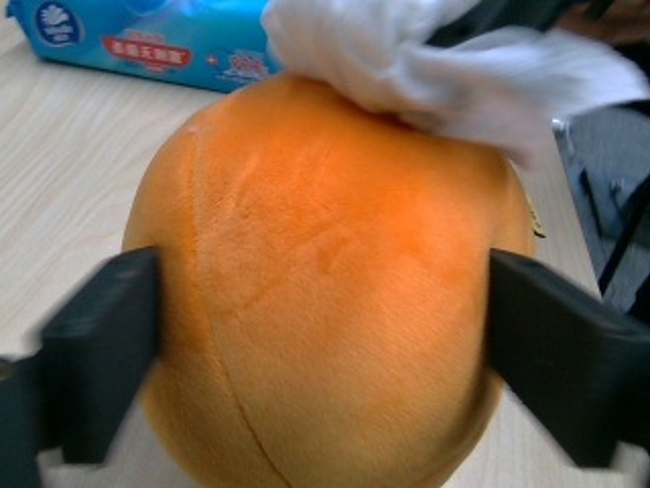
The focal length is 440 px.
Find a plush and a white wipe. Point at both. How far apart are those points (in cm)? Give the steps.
Plush: pixel (323, 218), depth ≈ 8.0 cm
White wipe: pixel (482, 90), depth ≈ 8.5 cm
Difference across the image ≈ 4.0 cm
Depth difference = 8.5 - 8.0 = 0.5 cm
Total distance = √(difference across the image² + depth difference²) = √(4.0² + 0.5²) = 4.0 cm
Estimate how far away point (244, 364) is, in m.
0.08
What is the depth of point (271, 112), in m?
0.09
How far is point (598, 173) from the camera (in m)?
1.31
